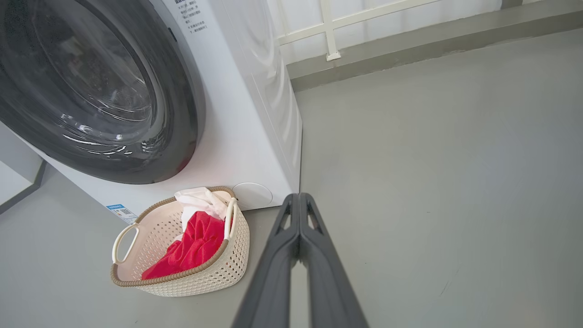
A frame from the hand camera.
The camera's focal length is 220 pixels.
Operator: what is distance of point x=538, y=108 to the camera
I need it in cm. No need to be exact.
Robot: 58
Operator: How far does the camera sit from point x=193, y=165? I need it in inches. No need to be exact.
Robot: 20
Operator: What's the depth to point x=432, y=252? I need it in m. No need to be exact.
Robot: 0.42
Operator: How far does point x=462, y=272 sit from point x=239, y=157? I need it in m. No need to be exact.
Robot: 0.47
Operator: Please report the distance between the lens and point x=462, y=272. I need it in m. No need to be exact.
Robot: 0.38
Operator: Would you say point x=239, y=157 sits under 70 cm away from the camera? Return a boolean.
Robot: True
